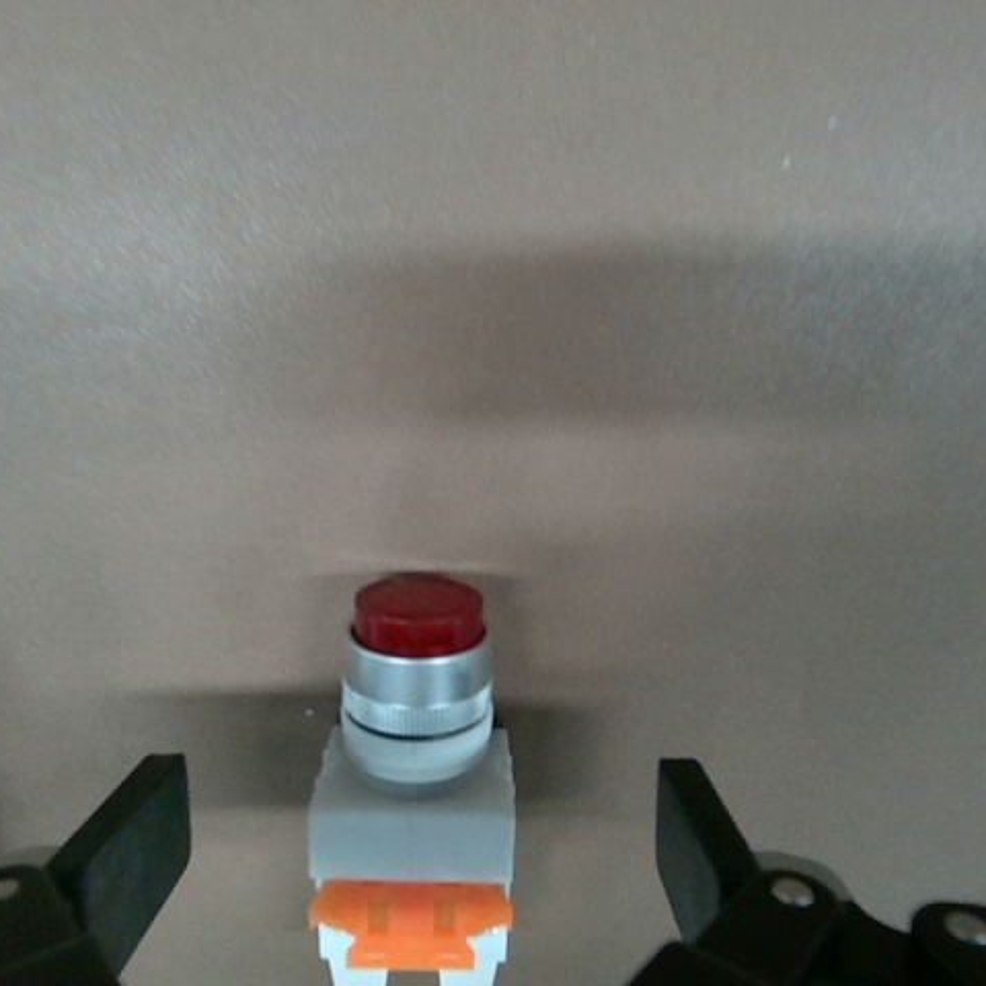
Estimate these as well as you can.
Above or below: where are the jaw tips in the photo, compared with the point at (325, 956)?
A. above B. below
A
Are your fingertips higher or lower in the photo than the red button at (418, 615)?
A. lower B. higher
A
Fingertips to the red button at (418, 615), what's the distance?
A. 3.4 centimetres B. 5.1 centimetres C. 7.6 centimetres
B
